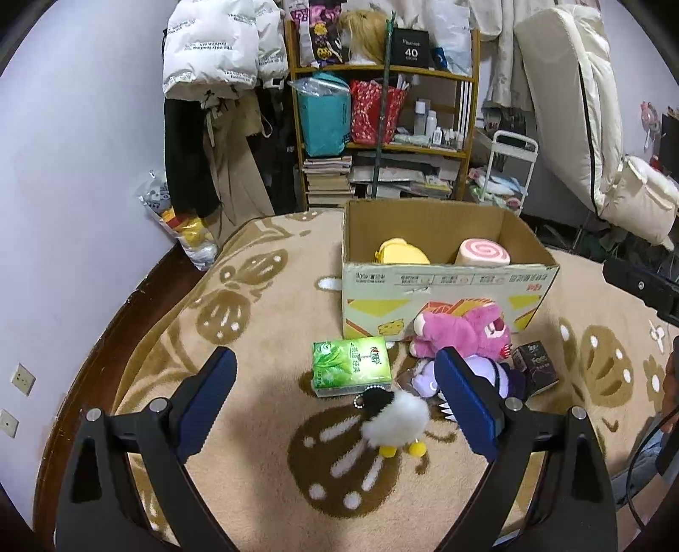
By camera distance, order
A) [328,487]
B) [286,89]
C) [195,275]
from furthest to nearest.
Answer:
[195,275]
[286,89]
[328,487]

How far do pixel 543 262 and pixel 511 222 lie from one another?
92 mm

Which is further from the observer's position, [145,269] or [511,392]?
[145,269]

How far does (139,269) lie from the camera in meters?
0.896

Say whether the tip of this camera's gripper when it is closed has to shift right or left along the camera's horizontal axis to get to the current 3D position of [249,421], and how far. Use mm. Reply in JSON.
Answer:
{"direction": "left", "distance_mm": 89}

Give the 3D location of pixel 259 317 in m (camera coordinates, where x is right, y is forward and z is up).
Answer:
(-0.102, 0.337, -0.054)

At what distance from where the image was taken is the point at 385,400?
0.209 metres

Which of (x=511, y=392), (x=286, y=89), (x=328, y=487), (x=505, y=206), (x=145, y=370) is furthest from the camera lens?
(x=286, y=89)

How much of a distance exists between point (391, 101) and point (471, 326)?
88.0 cm

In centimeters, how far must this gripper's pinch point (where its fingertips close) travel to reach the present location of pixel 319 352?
13.2

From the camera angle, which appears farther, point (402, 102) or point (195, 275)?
point (195, 275)

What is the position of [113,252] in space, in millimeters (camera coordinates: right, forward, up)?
(-866, 743, 95)

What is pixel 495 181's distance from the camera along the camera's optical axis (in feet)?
2.674

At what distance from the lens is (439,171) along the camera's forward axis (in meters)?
1.008

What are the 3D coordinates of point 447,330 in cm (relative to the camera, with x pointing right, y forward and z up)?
(10.7, 23.0, -5.1)

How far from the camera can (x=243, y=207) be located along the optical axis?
3.384 ft

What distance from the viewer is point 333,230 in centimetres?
48.2

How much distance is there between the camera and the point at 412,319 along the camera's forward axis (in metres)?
0.260

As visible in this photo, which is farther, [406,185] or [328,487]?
[406,185]

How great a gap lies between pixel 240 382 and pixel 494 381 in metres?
0.266

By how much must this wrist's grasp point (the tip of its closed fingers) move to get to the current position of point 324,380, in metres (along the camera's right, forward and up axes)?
(-0.010, 0.102, -0.062)

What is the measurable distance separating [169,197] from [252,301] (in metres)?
0.763

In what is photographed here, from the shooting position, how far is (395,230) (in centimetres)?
35.2

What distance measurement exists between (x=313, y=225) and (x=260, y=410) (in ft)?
1.174

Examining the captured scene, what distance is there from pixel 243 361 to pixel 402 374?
0.598 ft

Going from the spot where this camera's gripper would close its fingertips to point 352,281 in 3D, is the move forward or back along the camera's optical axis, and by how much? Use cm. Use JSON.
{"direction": "forward", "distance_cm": 9.8}

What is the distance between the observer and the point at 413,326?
0.249m
